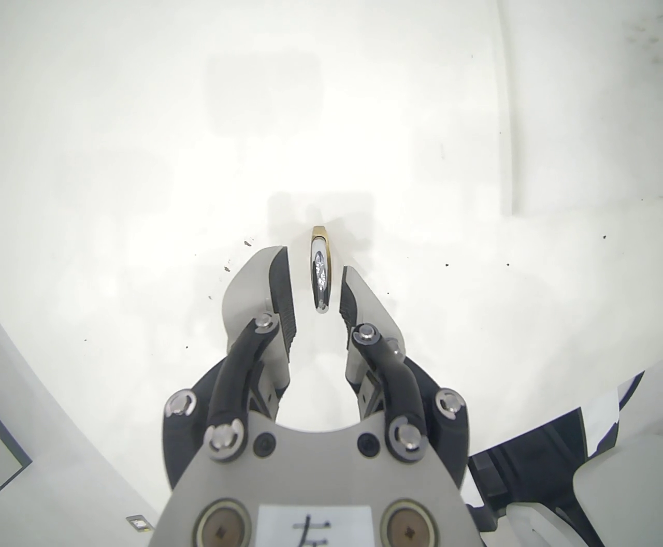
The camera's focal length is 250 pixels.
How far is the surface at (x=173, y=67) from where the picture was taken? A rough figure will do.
15 cm

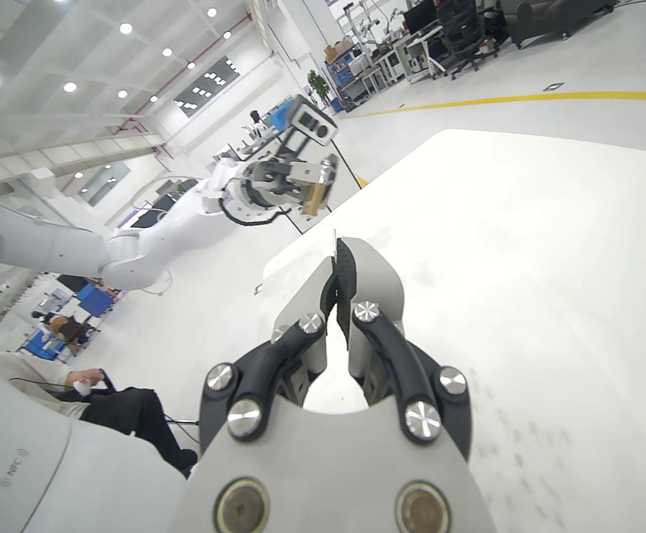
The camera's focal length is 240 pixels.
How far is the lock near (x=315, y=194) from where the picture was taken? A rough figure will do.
25 cm

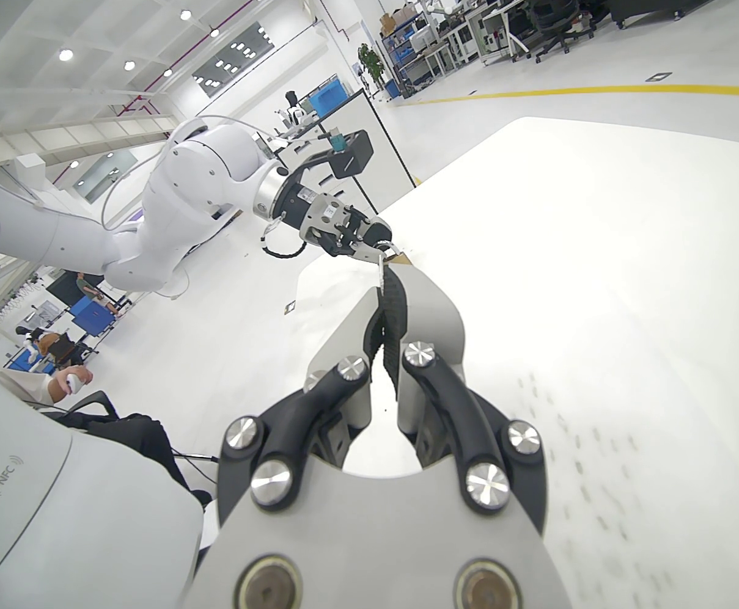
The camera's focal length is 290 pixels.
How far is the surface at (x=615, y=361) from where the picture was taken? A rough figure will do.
20 cm

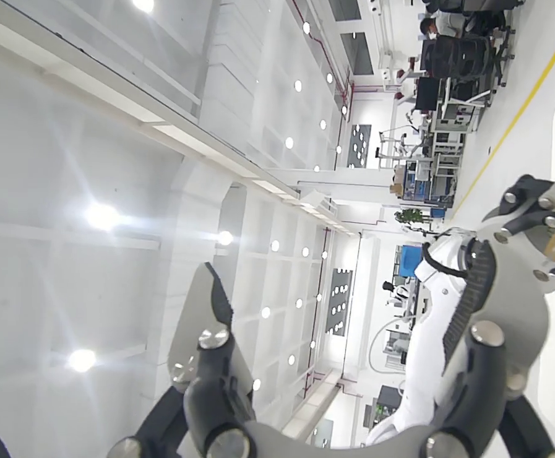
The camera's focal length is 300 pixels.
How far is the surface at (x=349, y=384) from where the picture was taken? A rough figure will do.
653 cm

